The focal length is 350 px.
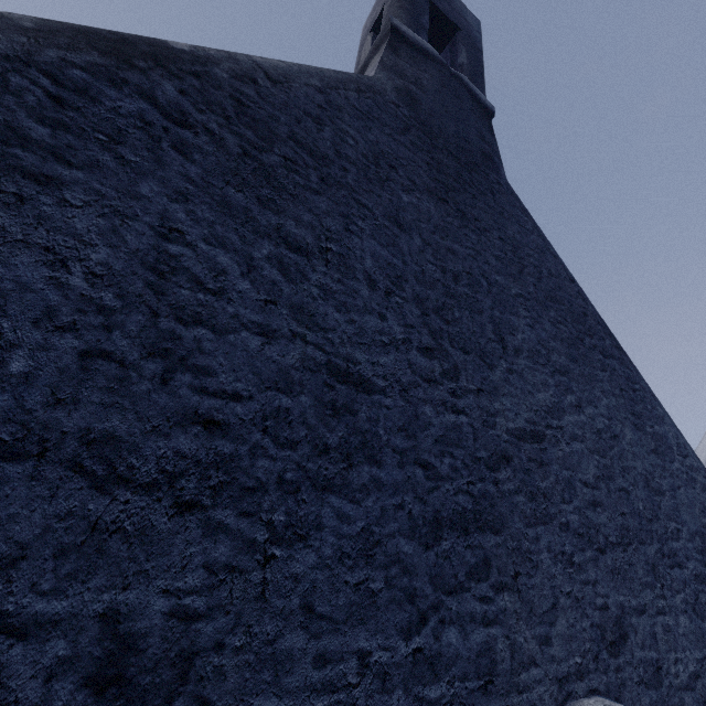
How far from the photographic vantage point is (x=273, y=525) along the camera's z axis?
1.75 metres

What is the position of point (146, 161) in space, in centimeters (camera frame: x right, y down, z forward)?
(-112, -104, 192)

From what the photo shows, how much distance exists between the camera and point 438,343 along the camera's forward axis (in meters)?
2.87

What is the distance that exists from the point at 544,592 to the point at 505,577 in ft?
1.30

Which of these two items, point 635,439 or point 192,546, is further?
point 635,439

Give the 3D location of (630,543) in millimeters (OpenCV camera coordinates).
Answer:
(2539, 1741, 3230)

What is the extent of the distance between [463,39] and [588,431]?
586 centimetres

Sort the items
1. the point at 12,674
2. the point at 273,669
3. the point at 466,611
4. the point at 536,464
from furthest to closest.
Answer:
the point at 536,464 > the point at 466,611 > the point at 273,669 > the point at 12,674

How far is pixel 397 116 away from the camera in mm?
3537

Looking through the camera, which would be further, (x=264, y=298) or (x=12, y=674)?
(x=264, y=298)

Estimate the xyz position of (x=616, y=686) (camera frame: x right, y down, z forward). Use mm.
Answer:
(1959, 2485, 2629)

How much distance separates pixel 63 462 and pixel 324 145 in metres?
2.67

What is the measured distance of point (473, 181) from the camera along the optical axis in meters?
3.95

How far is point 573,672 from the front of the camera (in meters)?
2.49

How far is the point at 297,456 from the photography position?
1926mm

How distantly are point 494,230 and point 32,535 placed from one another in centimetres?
426

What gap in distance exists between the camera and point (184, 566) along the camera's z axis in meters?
1.50

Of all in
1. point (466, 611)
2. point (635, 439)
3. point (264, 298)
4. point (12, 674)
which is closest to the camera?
point (12, 674)

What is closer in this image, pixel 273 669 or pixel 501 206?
pixel 273 669

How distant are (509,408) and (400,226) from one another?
1830 millimetres

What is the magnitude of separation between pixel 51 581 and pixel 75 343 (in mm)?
900

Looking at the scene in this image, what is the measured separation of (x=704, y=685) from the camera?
3.09 metres

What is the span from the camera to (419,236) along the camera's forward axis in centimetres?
315
